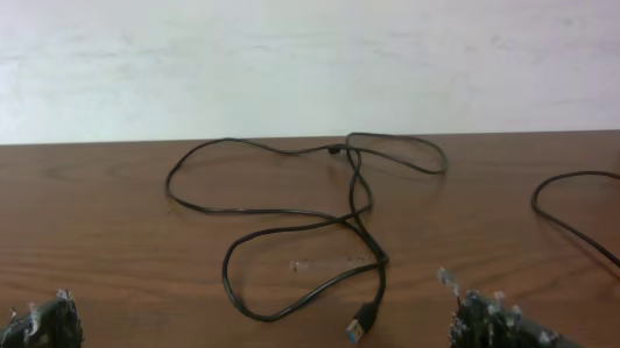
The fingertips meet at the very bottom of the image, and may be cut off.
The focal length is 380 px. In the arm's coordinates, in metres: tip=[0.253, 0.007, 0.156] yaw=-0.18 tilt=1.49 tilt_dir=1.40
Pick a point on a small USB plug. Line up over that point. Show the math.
Small USB plug: at (363, 321)
Spot straight below the gripper: below the image
Error right in the image: about 0.070 m
Error up in the image: about 0.141 m
Image right, in the arm's axes = (cos(yaw), sin(yaw)) = (cos(-0.18), sin(-0.18)) = (0.984, -0.179)
Image up, in the arm's axes = (-sin(yaw), cos(yaw)) = (0.179, 0.984)
Move = error right * image right + error up * image up = 0.070 * (0.984, -0.179) + 0.141 * (0.179, 0.984) = (0.094, 0.126) m
Goal = tip + move = (0.253, 0.007) + (0.094, 0.126) = (0.347, 0.133) m
Length of the move = sqrt(0.094^2 + 0.126^2) = 0.157 m
Already lined up (within 0.02 m)? 0.157 >= 0.02, so no
